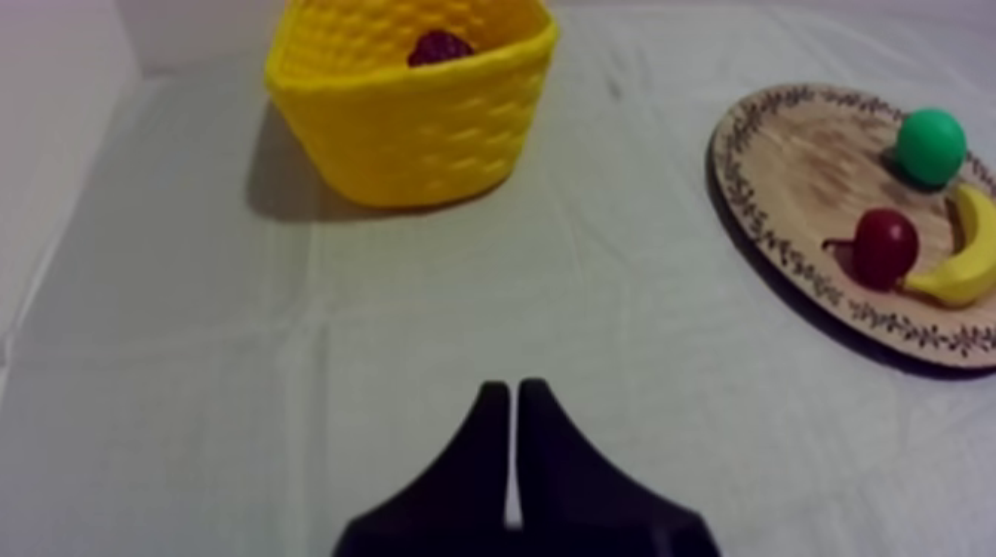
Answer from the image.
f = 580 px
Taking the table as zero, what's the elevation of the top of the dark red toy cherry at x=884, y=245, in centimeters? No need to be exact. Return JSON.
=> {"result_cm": 5}
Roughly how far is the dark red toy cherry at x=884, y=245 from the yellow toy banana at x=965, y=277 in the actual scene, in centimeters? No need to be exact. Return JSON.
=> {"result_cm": 8}
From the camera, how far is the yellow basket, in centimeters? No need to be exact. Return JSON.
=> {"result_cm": 33}
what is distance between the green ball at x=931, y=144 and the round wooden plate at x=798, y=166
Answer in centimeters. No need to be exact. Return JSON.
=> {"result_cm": 13}
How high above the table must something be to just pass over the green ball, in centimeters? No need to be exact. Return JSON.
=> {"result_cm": 6}
